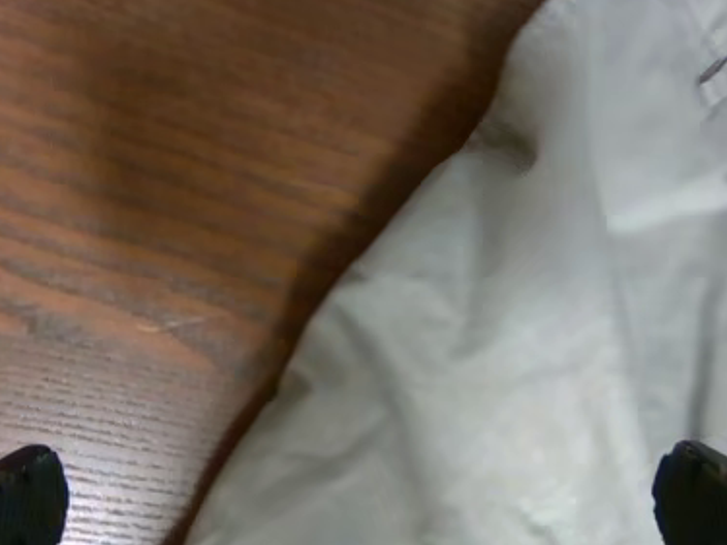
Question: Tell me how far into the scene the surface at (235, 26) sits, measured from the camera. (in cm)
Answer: 21.4 centimetres.

